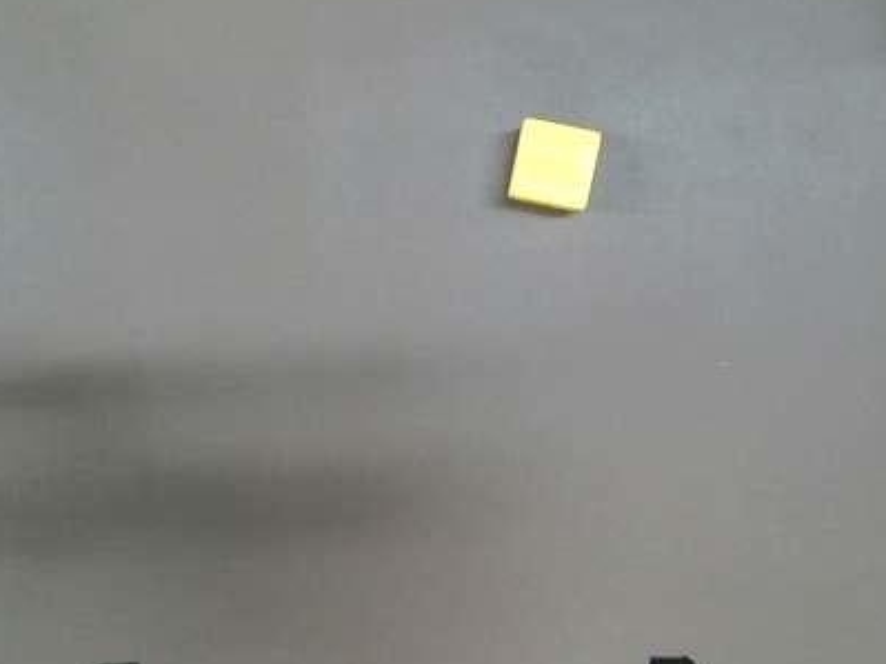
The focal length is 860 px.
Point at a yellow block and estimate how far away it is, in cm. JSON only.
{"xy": [554, 165], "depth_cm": 53.6}
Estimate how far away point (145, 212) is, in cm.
59.2
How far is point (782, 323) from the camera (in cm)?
58.9
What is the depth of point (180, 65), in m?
0.58
